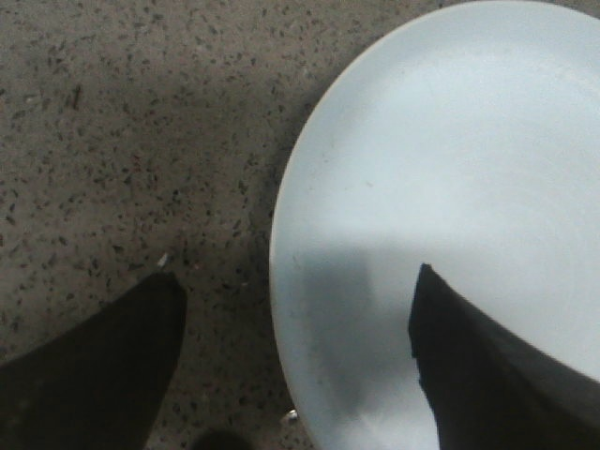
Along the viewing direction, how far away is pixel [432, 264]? About 167mm.
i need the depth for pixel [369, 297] About 161mm.
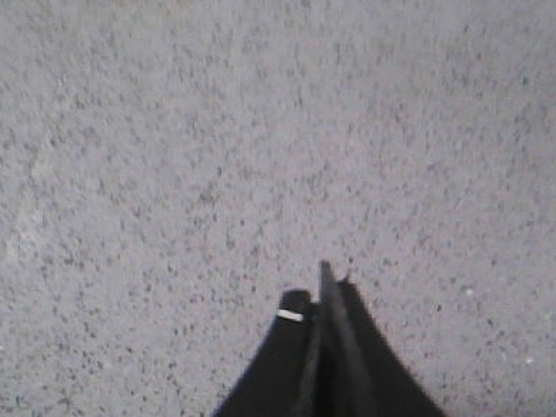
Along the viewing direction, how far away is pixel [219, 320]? About 295mm.
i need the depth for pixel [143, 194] About 327mm.
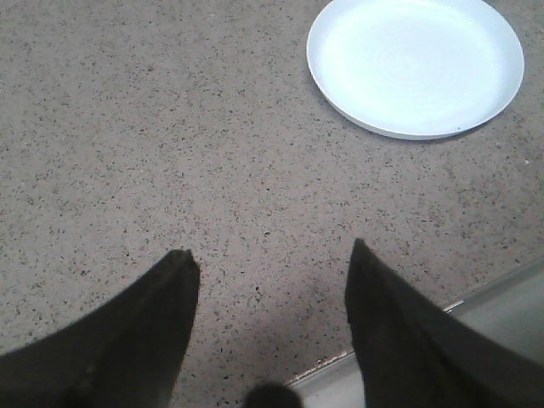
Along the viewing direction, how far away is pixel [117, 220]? About 325mm.
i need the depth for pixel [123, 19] About 431mm.
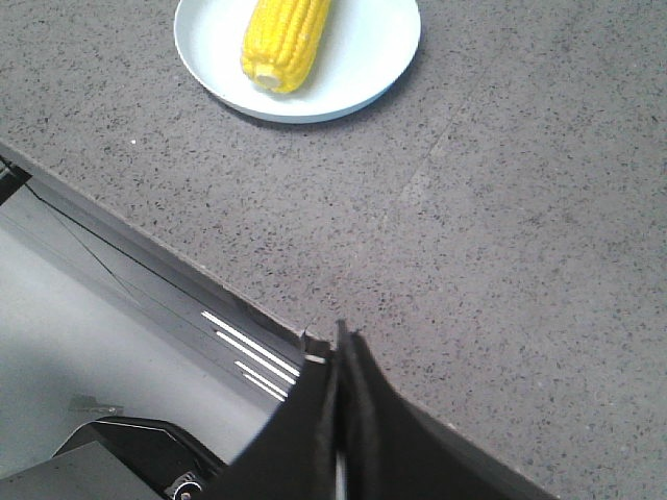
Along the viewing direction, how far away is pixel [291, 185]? About 346mm.
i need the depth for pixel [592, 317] About 309mm.
